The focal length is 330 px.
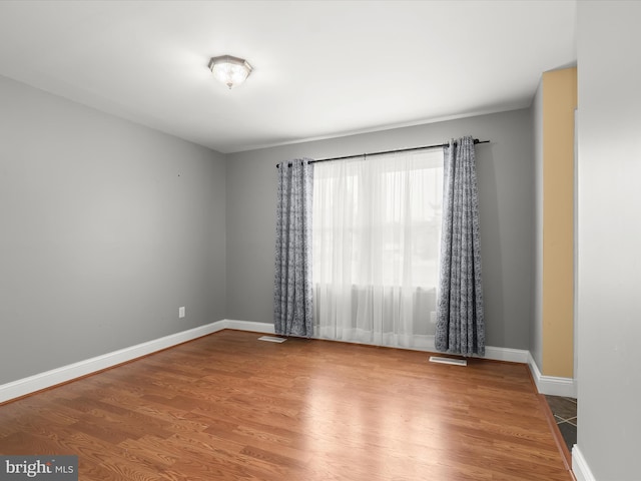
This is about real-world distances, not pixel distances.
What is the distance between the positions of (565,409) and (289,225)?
3317mm

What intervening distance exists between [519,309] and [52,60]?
4.65m

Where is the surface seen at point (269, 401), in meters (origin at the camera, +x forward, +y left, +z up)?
(2.63, 0.40, -1.27)

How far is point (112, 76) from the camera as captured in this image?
108 inches

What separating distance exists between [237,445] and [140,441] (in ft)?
2.03

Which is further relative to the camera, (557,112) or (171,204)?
(171,204)

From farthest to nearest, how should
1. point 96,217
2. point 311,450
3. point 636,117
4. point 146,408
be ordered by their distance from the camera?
point 96,217 > point 146,408 > point 311,450 > point 636,117

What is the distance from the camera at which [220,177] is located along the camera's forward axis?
5.02 metres

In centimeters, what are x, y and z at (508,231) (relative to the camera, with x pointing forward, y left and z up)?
(349, -197, 9)

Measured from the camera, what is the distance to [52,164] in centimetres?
300

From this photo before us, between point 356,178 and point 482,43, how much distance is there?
80.7 inches

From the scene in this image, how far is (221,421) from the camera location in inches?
91.7

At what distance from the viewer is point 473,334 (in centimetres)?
350

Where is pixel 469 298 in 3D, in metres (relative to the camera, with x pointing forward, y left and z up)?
(3.47, -1.55, -0.60)

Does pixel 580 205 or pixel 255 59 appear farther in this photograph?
pixel 255 59

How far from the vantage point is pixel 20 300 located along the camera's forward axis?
9.04 feet

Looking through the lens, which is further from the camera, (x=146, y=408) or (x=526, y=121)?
(x=526, y=121)

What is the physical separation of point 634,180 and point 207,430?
2.58m

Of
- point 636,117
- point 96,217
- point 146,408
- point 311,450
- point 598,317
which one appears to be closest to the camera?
point 636,117

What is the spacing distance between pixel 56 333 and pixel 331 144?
11.7 feet

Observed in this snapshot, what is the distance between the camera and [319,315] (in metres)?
4.38

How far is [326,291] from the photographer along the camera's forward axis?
4328 mm

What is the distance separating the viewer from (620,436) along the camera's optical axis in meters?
1.23
